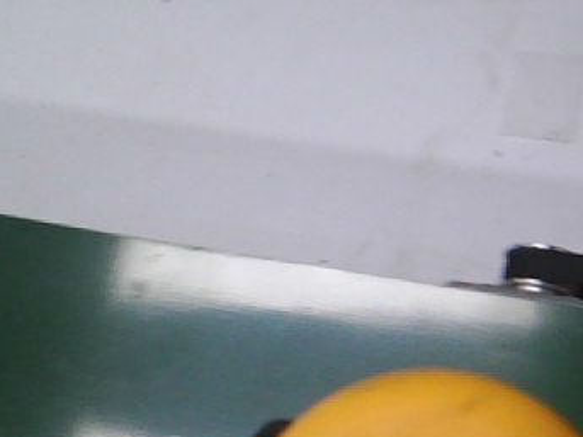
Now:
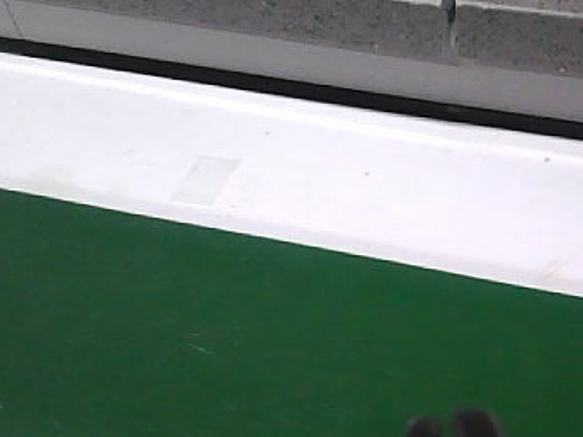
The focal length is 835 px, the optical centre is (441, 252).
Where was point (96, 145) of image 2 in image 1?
out of view
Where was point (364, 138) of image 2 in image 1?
out of view
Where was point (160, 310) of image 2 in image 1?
out of view
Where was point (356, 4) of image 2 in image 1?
out of view
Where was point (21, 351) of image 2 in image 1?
out of view
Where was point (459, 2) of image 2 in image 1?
out of view
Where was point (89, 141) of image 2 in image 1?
out of view
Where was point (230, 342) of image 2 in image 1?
out of view
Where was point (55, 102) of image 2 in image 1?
out of view
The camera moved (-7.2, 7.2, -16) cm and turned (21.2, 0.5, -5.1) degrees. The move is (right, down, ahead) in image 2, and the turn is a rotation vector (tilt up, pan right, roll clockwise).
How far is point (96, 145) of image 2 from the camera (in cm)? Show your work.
Match in image 1: out of view, so can't triangulate
Depth ≈ 58.4 cm
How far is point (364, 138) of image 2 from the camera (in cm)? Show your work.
Match in image 1: out of view, so can't triangulate
Depth ≈ 57.5 cm
